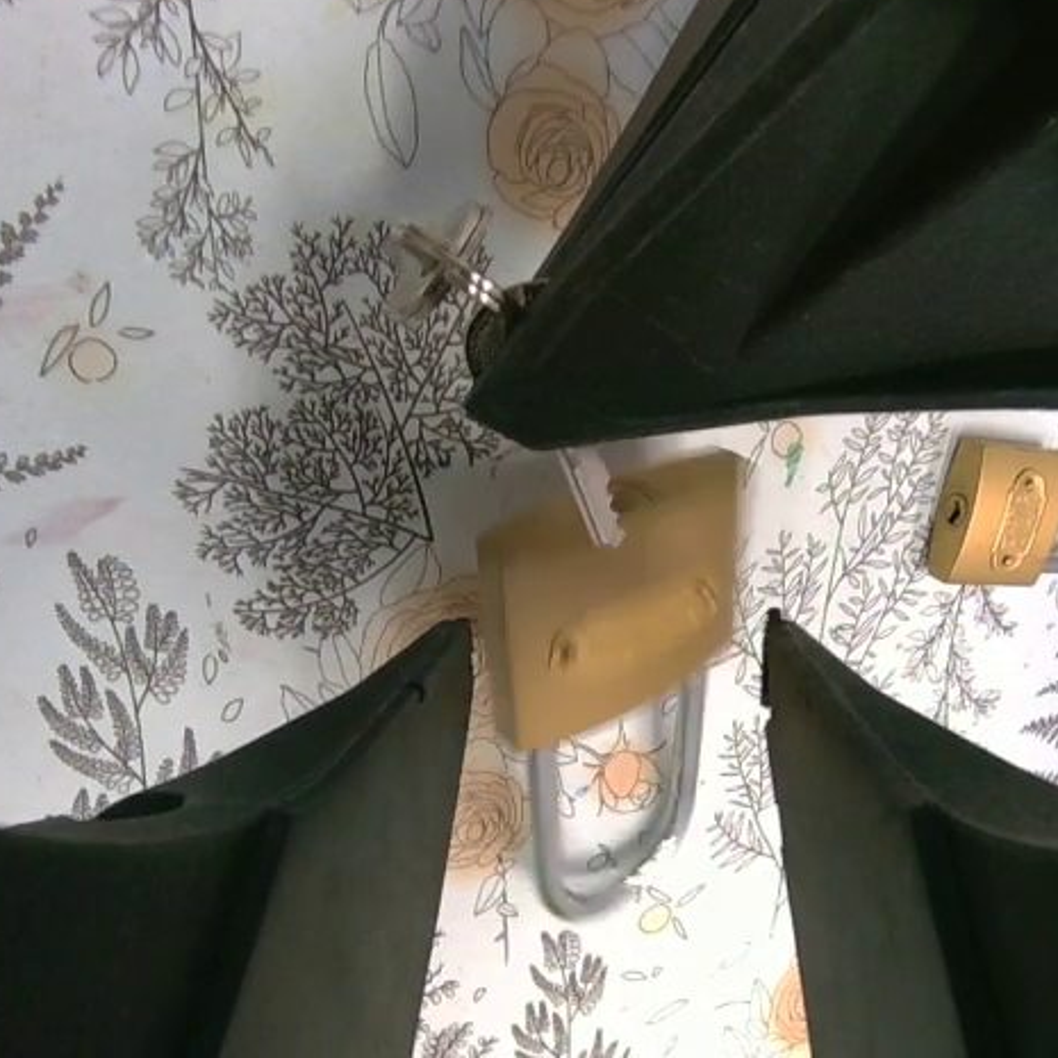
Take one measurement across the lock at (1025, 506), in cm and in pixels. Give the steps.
Real size: about 3.5 cm
Edges: (1014, 583), (1034, 450)
Apparent size = sqrt((1034 - 1014)^2 + (583 - 450)^2) = 134 px
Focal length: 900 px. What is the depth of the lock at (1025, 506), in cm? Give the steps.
Distance = focal length * real size / apparent size = 900 * 3.5 / 134 = 23.5 cm
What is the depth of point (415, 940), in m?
0.110
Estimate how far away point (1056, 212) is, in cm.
9.5
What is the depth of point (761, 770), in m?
0.235
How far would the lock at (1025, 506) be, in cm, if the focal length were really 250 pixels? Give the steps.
Distance = focal length * real size / apparent size = 250 * 3.5 / 134 = 6.5 cm
